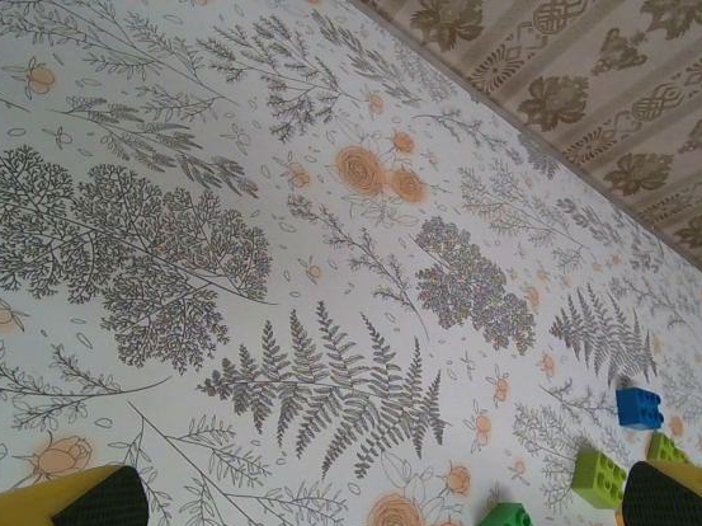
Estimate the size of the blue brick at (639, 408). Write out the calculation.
Physical span: about 3.3 cm
Opposite edges: (618, 408), (658, 408)
Span in pixels = 658 - 618 = 40 px
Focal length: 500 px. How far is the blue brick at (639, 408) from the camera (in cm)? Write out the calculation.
Distance = focal length * physical span / span in pixels = 500 * 3.3 / 40 = 41.2 cm
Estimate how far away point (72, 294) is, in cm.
23.1
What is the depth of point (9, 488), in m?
0.197
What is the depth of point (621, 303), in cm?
49.1
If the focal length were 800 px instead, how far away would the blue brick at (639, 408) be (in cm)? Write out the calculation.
Distance = focal length * physical span / span in pixels = 800 * 3.3 / 40 = 66.0 cm
